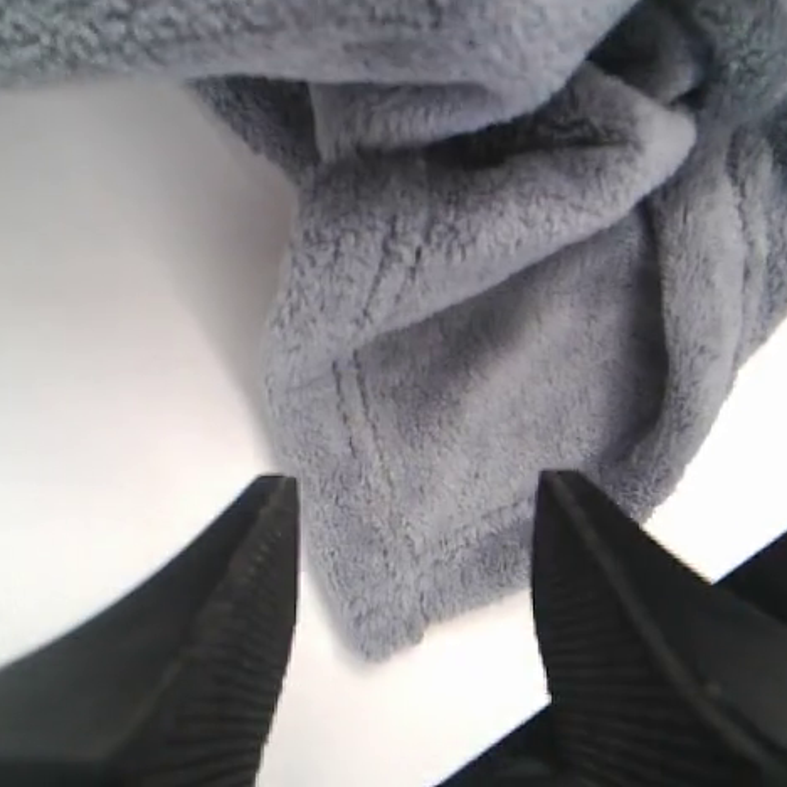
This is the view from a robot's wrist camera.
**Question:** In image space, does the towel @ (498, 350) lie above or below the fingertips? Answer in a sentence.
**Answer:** In the picture, the towel @ (498, 350) is above the fingertips.

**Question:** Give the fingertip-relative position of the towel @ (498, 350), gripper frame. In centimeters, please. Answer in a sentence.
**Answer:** Reaching the towel @ (498, 350) means the fingers travel 1.9 centimeters right, 0.2 centimeters up and 8.4 centimeters forward.

